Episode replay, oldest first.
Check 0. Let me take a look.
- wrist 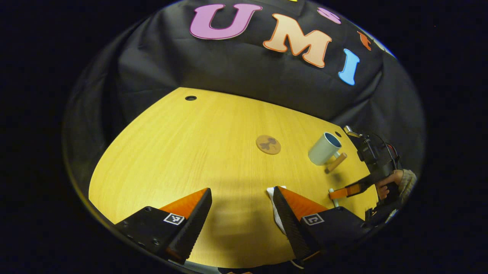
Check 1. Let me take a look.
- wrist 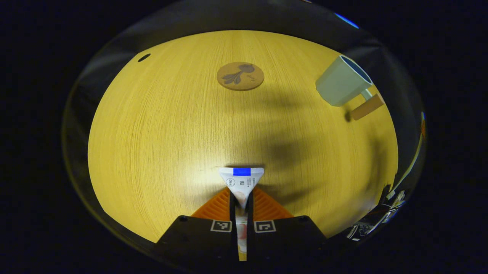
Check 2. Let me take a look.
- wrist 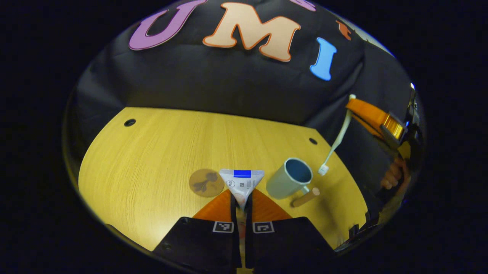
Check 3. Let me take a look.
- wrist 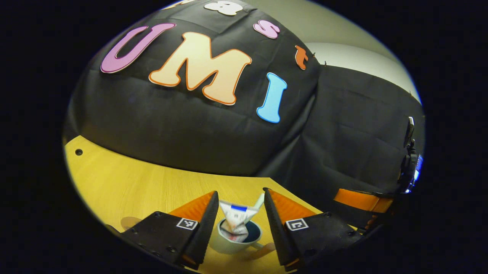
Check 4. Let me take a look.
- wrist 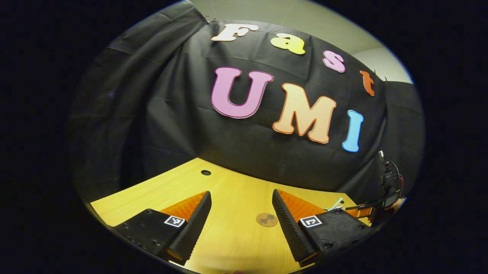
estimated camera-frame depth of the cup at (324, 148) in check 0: 303mm
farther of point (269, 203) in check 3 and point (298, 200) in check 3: Point (298, 200) in check 3
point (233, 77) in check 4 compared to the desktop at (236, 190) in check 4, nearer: The desktop at (236, 190) in check 4
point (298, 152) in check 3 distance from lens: 847mm
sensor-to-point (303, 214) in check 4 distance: 80mm
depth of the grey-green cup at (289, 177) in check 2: 205mm
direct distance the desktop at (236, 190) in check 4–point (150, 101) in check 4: 827mm
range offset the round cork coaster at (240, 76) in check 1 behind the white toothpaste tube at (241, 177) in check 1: 59mm
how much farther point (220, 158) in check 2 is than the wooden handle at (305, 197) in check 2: 109mm
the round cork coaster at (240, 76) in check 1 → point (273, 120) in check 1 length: 98mm
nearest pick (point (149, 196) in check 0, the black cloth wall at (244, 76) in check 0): Point (149, 196) in check 0
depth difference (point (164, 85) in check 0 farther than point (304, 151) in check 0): 117mm
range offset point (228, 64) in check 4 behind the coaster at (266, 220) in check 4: 245mm
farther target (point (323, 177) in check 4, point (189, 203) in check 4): Point (323, 177) in check 4
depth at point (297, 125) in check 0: 503mm
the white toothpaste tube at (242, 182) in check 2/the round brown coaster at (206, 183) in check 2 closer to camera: The white toothpaste tube
